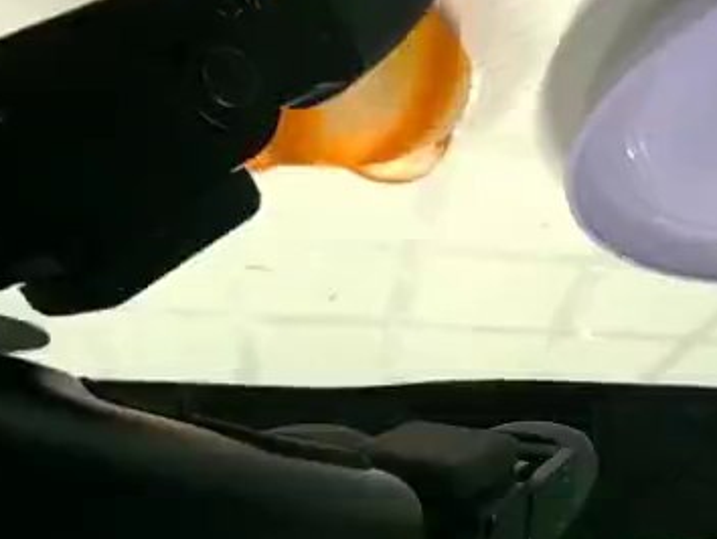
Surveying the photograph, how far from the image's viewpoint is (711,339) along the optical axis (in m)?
0.432

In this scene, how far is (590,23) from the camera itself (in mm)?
235

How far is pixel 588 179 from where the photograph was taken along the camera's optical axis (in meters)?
0.268

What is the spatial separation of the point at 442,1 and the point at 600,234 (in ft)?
0.357

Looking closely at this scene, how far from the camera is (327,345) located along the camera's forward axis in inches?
17.99

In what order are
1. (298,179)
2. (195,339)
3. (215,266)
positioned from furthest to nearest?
1. (195,339)
2. (215,266)
3. (298,179)

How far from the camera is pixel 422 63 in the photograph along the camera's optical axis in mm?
222

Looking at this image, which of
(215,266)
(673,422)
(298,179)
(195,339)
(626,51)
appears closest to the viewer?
(626,51)

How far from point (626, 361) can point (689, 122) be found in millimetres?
231

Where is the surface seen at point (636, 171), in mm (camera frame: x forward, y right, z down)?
(281, 101, -36)

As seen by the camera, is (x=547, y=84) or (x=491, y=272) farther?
(x=491, y=272)

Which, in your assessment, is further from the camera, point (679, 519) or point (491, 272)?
point (679, 519)

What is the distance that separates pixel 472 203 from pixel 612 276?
0.094 meters

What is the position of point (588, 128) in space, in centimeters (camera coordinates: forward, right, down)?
(23.3, 6.9, -4.2)

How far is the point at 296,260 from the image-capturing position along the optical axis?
372 millimetres

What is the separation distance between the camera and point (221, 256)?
0.371 metres

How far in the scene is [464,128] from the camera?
28.1 cm

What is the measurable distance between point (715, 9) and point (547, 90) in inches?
2.79

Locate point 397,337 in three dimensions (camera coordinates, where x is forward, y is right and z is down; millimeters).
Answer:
(441, 23, 38)

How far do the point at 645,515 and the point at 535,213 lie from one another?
604 millimetres

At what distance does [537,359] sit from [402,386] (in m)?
0.093

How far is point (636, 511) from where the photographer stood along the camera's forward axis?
2.642 feet
